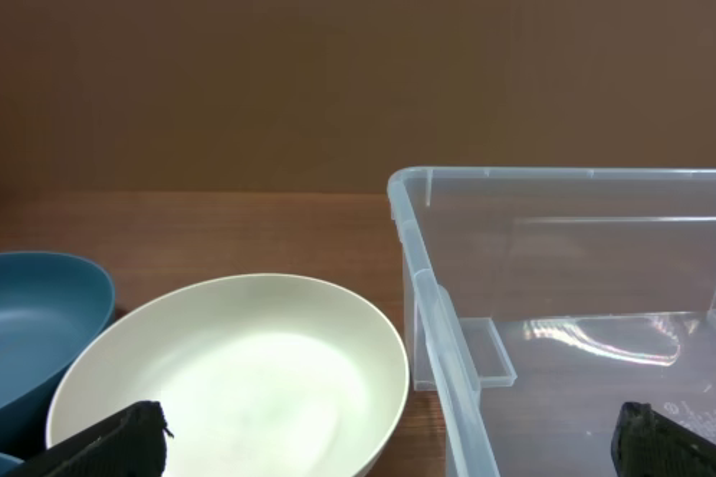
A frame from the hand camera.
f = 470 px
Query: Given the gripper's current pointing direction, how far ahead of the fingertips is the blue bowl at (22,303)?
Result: 0.250 m
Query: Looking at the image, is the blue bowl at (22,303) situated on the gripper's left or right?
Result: left
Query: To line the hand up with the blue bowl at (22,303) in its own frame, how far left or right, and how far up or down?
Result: left by 0.302 m, down by 0.126 m
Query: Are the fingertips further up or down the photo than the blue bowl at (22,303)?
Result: down
